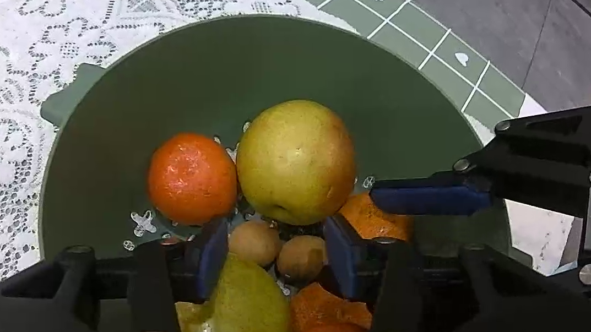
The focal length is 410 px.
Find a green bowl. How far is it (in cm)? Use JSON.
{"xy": [205, 77], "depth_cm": 20.9}
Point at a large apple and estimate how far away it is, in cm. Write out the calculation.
Position in the image: (296, 169)
Edges: (287, 102), (304, 224)
Size in the image = √((304 - 287)² + (224 - 102)²) = 123 px
Actual size ≈ 6.2 cm
Depth = focal length · actual size / size in the image = 410 · 6.2 / 123 = 20.7 cm
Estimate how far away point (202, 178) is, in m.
0.194
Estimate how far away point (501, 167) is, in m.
0.143
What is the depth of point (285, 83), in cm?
22.8
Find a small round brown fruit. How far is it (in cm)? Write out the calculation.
Position in the image: (302, 256)
Edges: (301, 235), (301, 281)
Size in the image = 281 - 235 = 46 px
Actual size ≈ 2.4 cm
Depth = focal length · actual size / size in the image = 410 · 2.4 / 46 = 21.4 cm
